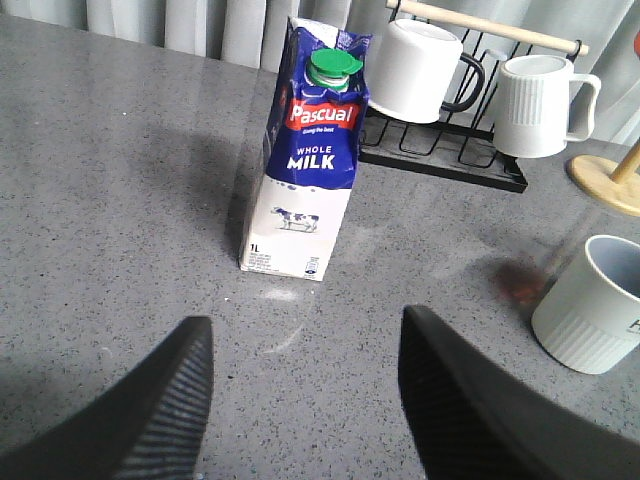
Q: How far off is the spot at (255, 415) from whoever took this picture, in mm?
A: roughly 332 millimetres
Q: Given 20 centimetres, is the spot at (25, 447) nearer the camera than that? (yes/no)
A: yes
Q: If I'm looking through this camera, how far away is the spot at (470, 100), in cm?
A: roughly 56.8 centimetres
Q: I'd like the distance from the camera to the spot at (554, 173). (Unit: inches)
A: roughly 28.3 inches
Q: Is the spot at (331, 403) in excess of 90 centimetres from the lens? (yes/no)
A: no
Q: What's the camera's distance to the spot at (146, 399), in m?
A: roughly 0.080 metres
